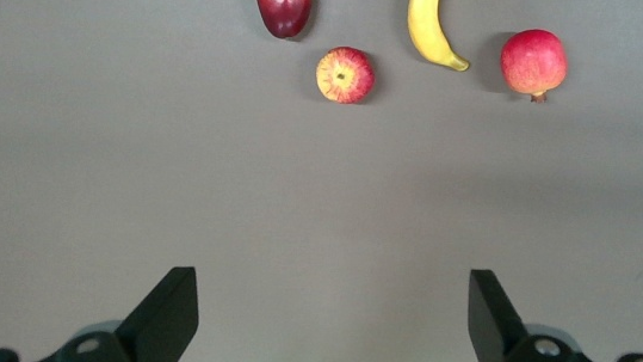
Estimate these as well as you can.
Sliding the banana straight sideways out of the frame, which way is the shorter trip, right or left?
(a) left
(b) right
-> b
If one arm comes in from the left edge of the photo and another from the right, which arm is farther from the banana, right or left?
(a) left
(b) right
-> a
